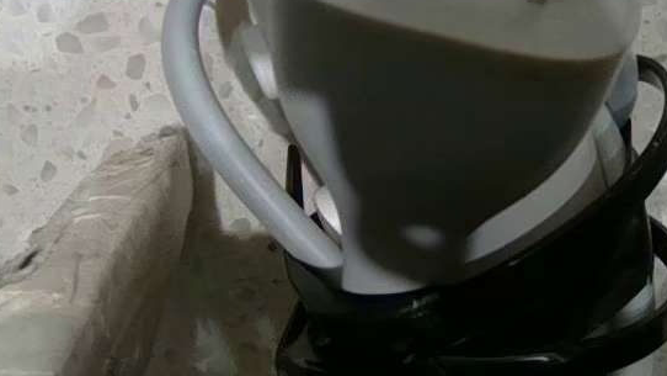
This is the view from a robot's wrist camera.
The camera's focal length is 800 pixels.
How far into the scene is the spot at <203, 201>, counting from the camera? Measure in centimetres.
I'd estimate 13.8 cm.
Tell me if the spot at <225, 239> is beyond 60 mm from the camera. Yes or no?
Yes
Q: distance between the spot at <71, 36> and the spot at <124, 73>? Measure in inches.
The distance is about 0.4 in.
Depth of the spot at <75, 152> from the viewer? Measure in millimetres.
Around 138 mm.
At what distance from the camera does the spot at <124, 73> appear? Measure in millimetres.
It's about 134 mm away.
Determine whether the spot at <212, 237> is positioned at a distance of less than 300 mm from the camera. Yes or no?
Yes
